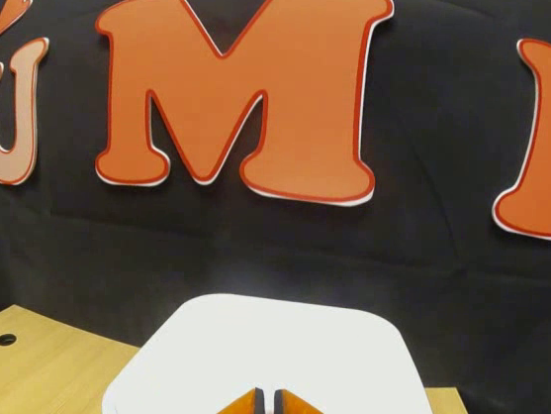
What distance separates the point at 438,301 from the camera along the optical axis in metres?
0.34

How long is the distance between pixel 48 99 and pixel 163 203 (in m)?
0.27

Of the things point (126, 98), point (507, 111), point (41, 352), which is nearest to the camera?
point (507, 111)

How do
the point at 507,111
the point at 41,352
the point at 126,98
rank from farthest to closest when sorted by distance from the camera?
the point at 41,352
the point at 126,98
the point at 507,111

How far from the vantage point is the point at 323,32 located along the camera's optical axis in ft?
0.89

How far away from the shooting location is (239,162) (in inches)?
13.23

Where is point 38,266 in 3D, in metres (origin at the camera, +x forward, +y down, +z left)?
(0.500, 0.116, 0.485)

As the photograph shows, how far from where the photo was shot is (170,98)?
1.059 ft

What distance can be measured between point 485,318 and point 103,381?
2.059 feet

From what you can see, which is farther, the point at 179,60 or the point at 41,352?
the point at 41,352

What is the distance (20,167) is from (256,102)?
1.413 feet

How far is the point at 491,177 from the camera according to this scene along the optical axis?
0.29 meters

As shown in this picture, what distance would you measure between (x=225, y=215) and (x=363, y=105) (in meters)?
0.21

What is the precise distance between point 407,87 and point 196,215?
28.8 centimetres

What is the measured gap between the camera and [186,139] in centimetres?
33.6

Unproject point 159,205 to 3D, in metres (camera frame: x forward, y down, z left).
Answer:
(0.378, -0.005, 0.145)

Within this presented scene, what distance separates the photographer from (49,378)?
0.38 metres

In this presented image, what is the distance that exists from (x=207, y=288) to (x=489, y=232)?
1.217 ft

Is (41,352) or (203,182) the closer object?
(203,182)

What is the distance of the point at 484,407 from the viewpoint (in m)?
0.38

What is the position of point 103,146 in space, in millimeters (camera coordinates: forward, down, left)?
(364, -99, 222)

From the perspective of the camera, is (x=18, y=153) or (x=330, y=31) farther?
(x=18, y=153)

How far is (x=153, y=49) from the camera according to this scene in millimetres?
305
